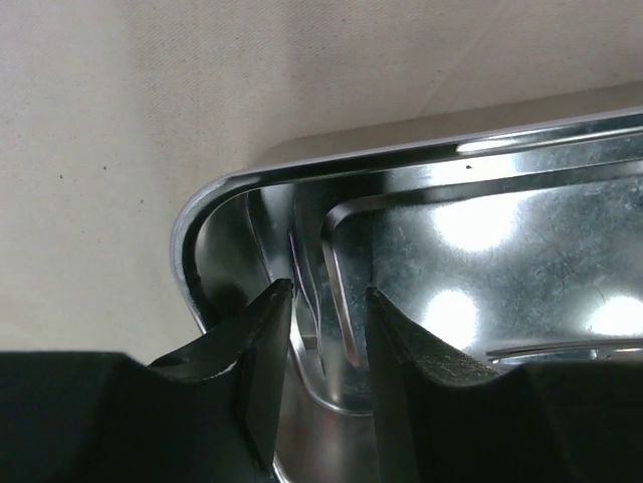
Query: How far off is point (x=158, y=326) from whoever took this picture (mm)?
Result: About 181 mm
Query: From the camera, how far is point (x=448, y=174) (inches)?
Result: About 5.1 in
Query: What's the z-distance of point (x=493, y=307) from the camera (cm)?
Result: About 15.7 cm
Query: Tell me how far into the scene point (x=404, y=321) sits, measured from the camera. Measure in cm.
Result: About 10.6 cm
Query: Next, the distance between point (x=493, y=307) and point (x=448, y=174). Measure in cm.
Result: About 6.2 cm
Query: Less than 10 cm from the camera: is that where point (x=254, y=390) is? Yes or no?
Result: Yes
